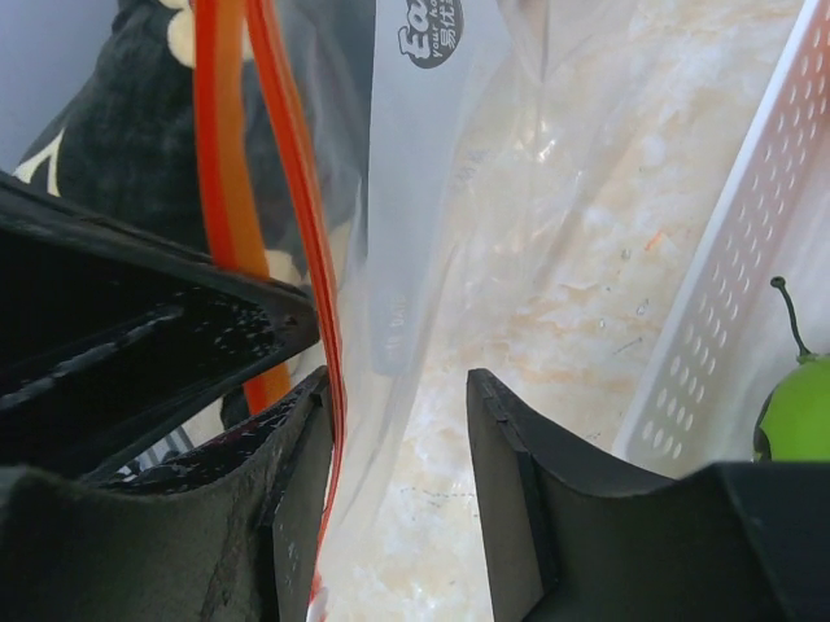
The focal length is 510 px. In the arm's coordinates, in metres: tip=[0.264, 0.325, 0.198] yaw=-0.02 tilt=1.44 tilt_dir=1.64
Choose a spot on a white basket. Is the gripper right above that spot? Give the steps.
White basket: at (724, 349)
Where the gripper would land: (601, 490)
Gap right in the picture ≈ 0.078 m
Gap up in the picture ≈ 0.054 m
Picture right, in the arm's axes = (cos(yaw), sin(yaw)) = (cos(-0.02), sin(-0.02)) = (1.000, -0.020)
Picture up, in the arm's axes = (-sin(yaw), cos(yaw)) = (0.020, 1.000)
Move = gap right × picture right + gap up × picture up = 0.078 × (1.000, -0.020) + 0.054 × (0.020, 1.000) = (0.079, 0.052) m
Goal = tip + move = (0.264, 0.325) + (0.079, 0.052) = (0.343, 0.377) m
Distance to move = √(0.079² + 0.052²) = 0.095 m
Lined up (within 0.02 m)? 0.095 ≥ 0.02, so no
